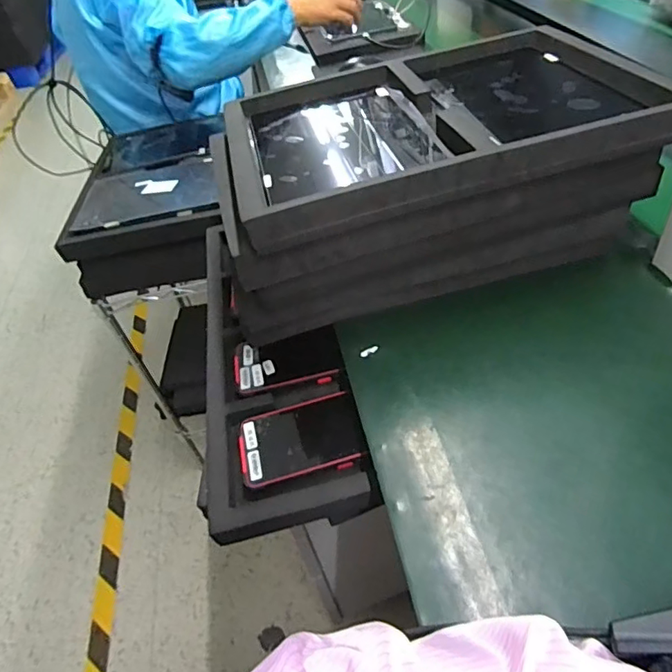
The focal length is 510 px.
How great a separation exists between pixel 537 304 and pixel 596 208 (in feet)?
0.390

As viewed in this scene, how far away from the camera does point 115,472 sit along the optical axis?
1377 millimetres

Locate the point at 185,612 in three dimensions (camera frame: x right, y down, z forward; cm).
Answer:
(-30.7, 56.7, 112.6)

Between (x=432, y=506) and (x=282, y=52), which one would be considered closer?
(x=432, y=506)

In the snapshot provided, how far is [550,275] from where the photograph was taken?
0.563 m

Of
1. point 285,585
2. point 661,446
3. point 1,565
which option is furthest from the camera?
point 1,565

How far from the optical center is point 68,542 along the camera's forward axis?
1283mm

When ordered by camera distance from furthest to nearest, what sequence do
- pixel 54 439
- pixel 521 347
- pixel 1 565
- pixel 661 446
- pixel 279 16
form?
pixel 54 439, pixel 1 565, pixel 279 16, pixel 521 347, pixel 661 446

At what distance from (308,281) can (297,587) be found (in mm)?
866

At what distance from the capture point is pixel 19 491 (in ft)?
4.579

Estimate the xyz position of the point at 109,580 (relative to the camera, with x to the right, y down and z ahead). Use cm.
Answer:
(-49.1, 53.0, 120.1)

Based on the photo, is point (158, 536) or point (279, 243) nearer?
point (279, 243)

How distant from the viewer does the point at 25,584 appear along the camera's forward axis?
48.57 inches

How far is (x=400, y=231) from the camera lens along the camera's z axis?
17.94 inches

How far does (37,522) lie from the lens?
1337mm

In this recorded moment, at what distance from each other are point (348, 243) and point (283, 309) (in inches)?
4.25

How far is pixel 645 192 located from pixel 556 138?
0.176m

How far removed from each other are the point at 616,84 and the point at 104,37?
3.378 ft

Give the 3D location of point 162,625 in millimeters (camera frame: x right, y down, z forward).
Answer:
(-346, 584, 1109)

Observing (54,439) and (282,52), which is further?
(54,439)

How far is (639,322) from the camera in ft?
1.636

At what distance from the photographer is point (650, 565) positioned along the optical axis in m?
0.360

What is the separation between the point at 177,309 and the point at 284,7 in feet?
2.592
